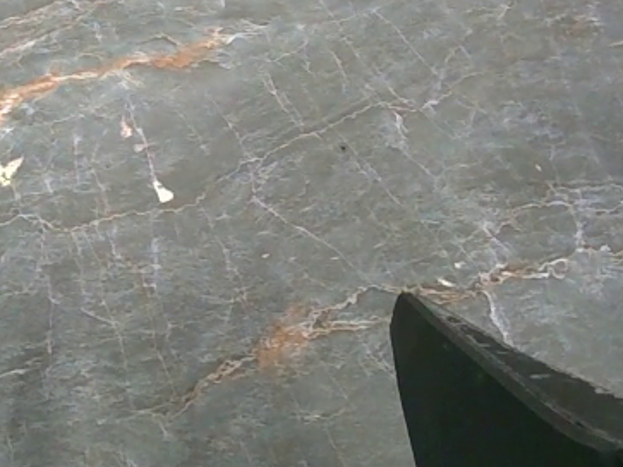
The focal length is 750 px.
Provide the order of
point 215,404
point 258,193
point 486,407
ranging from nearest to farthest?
point 486,407 < point 215,404 < point 258,193

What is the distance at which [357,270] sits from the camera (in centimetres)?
21.9

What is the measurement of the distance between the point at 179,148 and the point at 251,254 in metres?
0.041

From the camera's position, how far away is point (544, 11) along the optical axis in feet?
0.888

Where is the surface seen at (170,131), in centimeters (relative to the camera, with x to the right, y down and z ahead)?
(-4.4, -3.2, 22.8)

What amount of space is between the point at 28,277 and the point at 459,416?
13.2cm

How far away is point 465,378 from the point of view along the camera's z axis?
4.59 inches

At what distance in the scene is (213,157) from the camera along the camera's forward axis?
0.227 meters

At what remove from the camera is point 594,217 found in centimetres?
23.9

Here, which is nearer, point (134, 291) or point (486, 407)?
point (486, 407)

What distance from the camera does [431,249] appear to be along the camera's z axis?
0.226m

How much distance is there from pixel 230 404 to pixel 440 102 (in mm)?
119

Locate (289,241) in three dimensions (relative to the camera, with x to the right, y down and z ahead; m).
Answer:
(-0.007, 0.002, 0.219)

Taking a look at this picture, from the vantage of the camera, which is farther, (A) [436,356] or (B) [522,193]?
(B) [522,193]

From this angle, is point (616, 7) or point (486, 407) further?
point (616, 7)

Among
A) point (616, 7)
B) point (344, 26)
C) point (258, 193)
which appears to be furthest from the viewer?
point (616, 7)

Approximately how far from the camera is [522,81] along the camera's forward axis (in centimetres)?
25.7

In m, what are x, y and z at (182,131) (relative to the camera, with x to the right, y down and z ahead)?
(-0.041, -0.032, 0.229)

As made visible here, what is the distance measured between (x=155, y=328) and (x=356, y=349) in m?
0.055

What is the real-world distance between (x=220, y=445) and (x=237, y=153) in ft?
0.287

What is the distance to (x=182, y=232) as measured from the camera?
0.215 meters

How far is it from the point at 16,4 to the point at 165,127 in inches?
2.79

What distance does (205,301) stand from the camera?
8.17 inches
